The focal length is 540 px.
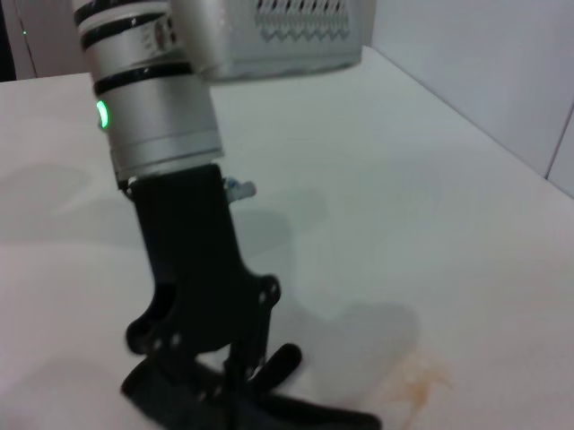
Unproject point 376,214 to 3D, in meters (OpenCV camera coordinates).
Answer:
(0.078, -0.002, 0.509)

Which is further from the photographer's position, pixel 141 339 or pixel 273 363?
pixel 273 363

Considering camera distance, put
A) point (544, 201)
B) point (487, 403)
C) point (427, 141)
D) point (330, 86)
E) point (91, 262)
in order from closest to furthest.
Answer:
point (487, 403), point (91, 262), point (544, 201), point (427, 141), point (330, 86)

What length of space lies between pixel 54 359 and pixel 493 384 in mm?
296

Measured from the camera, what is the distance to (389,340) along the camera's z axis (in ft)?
1.292

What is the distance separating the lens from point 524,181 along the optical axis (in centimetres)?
56.2

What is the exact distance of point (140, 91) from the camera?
0.789 feet

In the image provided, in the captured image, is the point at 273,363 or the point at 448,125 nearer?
the point at 273,363

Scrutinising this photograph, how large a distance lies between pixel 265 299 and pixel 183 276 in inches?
1.87

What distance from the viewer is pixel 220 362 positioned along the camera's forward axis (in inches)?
14.66

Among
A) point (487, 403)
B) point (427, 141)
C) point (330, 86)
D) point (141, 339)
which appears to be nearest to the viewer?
point (141, 339)

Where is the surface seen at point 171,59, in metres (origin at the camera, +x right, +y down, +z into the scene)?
(-0.054, -0.069, 0.241)

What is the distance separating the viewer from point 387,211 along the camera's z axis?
0.514m

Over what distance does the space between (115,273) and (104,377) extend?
9.7 centimetres

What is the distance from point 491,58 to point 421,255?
27.0 cm

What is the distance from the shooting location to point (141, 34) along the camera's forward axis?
9.31 inches

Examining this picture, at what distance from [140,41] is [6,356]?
0.250 meters

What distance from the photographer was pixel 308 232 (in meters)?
0.485

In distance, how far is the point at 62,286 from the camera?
421 mm

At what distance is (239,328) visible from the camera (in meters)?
0.270

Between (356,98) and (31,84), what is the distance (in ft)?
1.332

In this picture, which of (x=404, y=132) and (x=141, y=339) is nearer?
(x=141, y=339)

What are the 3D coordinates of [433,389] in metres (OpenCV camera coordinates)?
(0.094, 0.115, 0.364)
